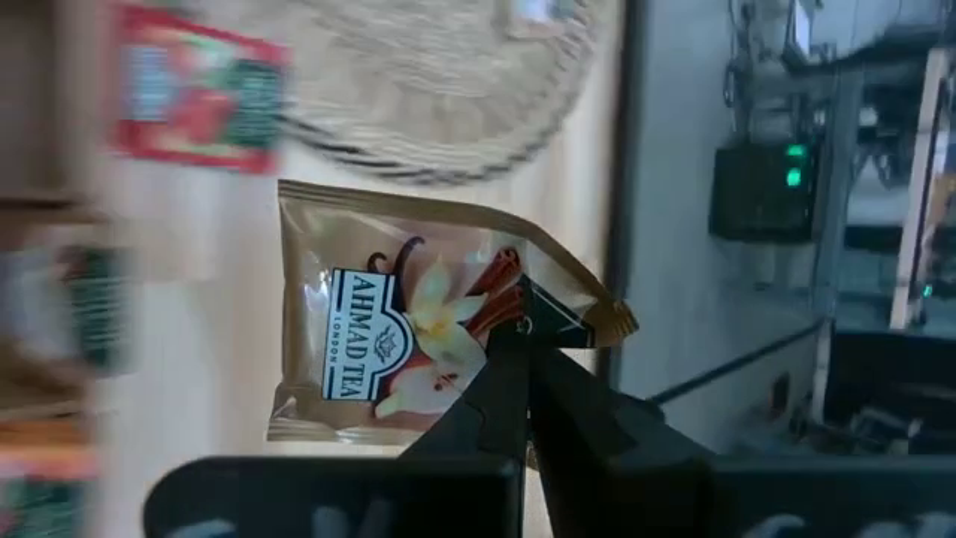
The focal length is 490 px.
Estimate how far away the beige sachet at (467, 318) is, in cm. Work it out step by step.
Actual size ~ 8.2 cm
Edges: (284, 311), (637, 326)
Size in pixels = sqrt((637 - 284)**2 + (326 - 311)**2) = 353 px
Depth = focal length * actual size / size in pixels = 490 * 8.2 / 353 = 11.4 cm
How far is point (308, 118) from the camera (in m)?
0.264
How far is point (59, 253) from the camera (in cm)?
20.1
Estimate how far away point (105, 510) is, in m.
0.224
